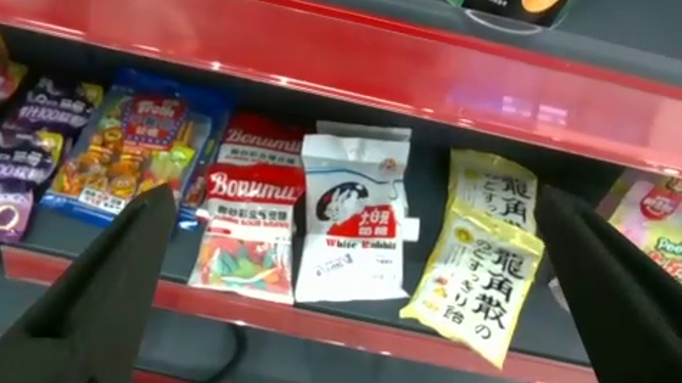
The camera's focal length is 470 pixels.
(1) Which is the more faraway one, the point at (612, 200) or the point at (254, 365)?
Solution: the point at (254, 365)
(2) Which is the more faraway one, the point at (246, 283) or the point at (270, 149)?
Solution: the point at (270, 149)
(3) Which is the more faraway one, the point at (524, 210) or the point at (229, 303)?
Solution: the point at (524, 210)
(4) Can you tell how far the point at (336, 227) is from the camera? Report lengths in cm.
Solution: 59.4 centimeters
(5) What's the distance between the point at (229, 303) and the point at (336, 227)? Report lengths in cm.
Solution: 16.3 centimeters
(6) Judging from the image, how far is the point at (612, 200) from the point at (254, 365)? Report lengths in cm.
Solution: 66.7 centimeters
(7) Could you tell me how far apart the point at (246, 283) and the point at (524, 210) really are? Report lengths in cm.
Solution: 40.2 centimeters
